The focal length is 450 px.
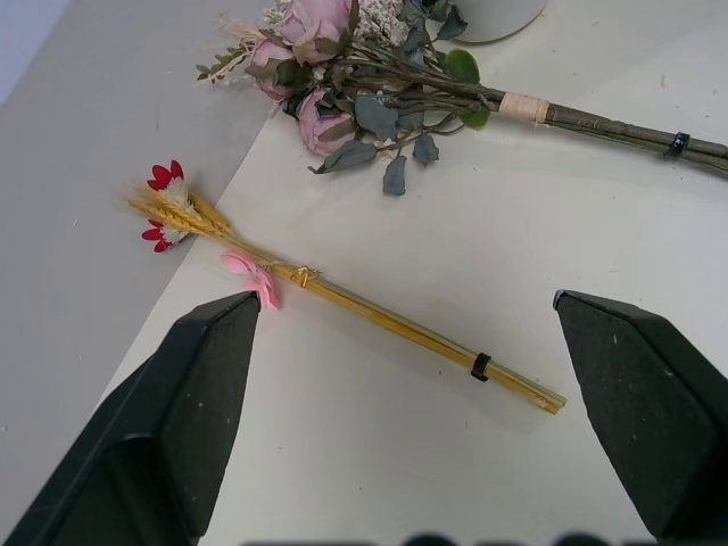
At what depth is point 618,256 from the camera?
214 mm

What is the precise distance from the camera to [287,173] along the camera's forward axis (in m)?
0.310

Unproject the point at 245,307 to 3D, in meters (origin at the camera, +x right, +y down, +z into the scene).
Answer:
(-0.025, 0.007, 0.095)

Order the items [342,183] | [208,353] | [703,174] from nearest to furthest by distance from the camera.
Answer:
[208,353], [703,174], [342,183]

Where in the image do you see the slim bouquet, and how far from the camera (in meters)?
(341,305), 0.258 meters

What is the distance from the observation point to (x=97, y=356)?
1.079 feet

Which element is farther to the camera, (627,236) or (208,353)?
(627,236)

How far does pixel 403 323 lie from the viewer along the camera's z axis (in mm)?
241

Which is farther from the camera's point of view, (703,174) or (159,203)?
(159,203)

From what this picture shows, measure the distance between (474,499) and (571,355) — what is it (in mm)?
134

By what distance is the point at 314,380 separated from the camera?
10.03 inches

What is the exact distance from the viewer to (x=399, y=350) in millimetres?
241

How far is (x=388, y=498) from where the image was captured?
219 millimetres

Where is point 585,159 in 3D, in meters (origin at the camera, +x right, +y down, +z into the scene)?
(0.117, -0.061, 0.235)

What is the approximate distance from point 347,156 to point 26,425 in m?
0.315

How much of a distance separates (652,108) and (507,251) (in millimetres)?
106

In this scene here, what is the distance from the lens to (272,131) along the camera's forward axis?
1.077 feet

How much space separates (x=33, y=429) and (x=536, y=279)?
369 mm
